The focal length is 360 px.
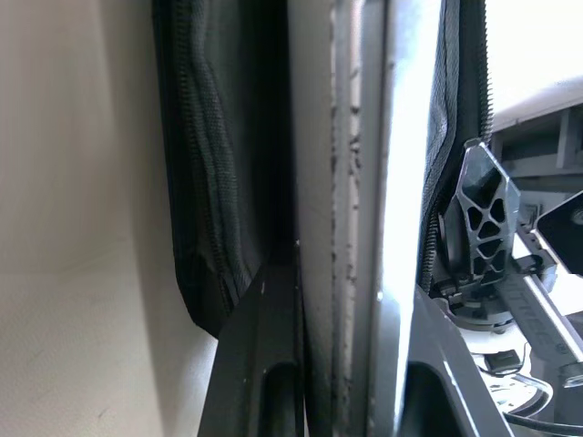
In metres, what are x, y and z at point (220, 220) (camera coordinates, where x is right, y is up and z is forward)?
(-0.015, -0.001, 0.078)

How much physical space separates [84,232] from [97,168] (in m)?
0.014

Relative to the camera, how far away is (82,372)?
8.5 centimetres

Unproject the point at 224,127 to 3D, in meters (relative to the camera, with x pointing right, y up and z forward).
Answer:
(-0.013, 0.018, 0.071)

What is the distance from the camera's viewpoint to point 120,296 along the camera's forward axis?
8.8 centimetres

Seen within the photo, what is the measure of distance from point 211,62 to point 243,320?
49mm

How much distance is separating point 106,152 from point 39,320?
0.038 meters

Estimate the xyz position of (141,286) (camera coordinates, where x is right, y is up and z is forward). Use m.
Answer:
(-0.039, -0.018, 0.092)

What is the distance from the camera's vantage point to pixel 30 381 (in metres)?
0.075

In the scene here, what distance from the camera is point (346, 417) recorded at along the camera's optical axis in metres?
0.059

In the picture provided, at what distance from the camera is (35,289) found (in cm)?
7.3

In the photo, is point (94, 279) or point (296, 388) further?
point (94, 279)

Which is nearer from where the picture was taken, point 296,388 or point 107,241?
point 296,388

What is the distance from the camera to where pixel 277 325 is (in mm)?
63

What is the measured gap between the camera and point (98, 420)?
0.292 ft

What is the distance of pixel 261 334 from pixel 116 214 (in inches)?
1.80

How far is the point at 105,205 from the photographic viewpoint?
0.080 metres

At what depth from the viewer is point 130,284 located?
90mm
